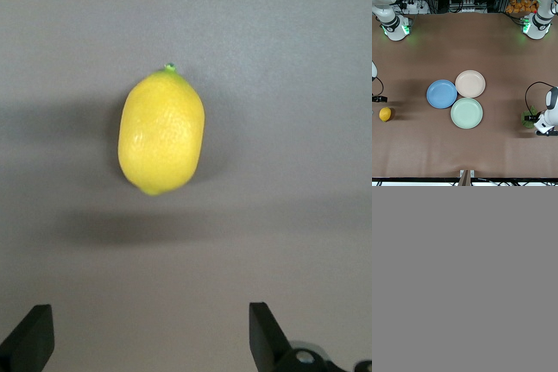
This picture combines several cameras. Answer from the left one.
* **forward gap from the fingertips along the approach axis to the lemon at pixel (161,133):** 58 millimeters
